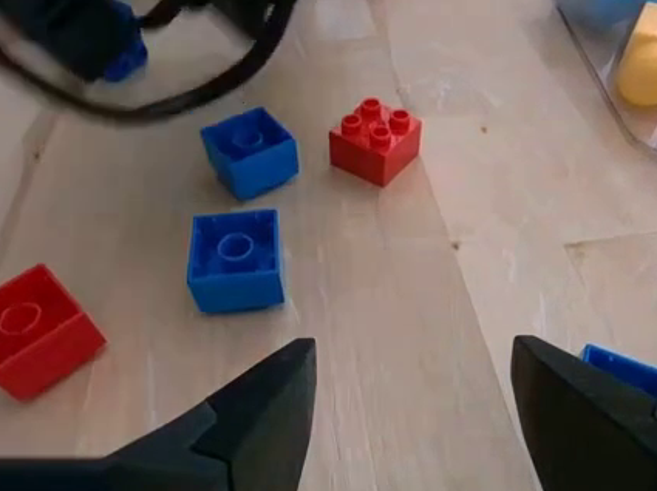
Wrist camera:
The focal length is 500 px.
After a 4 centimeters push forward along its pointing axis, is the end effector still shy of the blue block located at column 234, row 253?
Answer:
yes
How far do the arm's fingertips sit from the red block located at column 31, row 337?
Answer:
13.0 centimeters
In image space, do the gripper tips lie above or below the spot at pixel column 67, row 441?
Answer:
above
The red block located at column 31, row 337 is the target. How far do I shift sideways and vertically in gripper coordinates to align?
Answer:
12.0 centimeters to the left, 2.1 centimeters down
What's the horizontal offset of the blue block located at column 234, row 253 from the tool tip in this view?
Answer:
6.1 centimeters to the left
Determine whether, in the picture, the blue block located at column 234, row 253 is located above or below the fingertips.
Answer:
above
